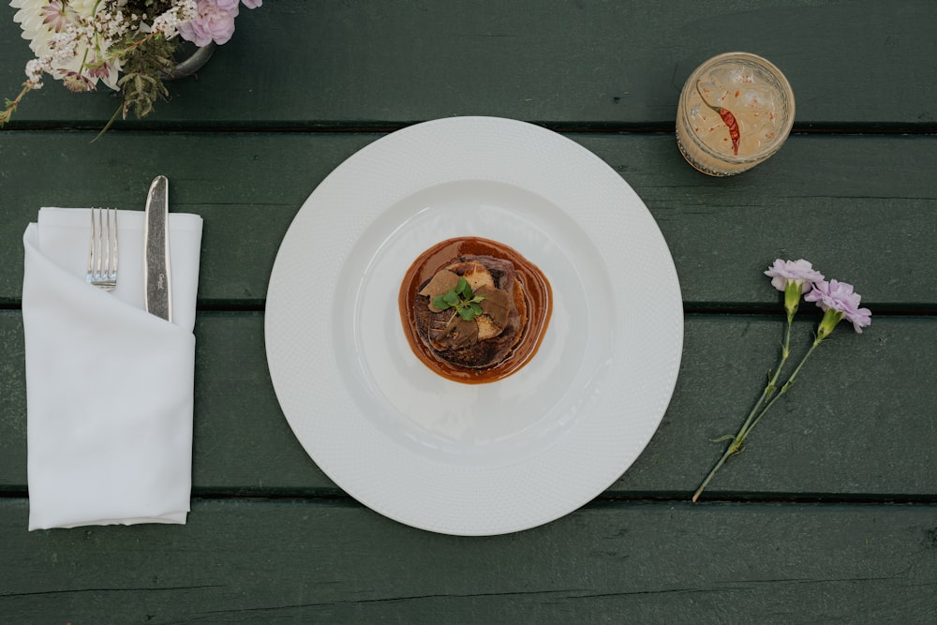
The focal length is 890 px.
The depth of the braised meat portion at (478,325) is 0.62 m.
The plated food at (473,308) has a width of 0.11 m.
The estimated width of the white ceramic plate at (437,415) is 0.30 m.
A grasp on the folded white napkin at (107,377) requires a jaw opening of about 0.11 m.
Relative to the camera, the folded white napkin at (107,377) sits at a depth of 0.63 m.
Tip to tip, the folded white napkin at (107,377) measures about 0.22 m.
The width across the braised meat portion at (478,325) works out to 0.08 m.
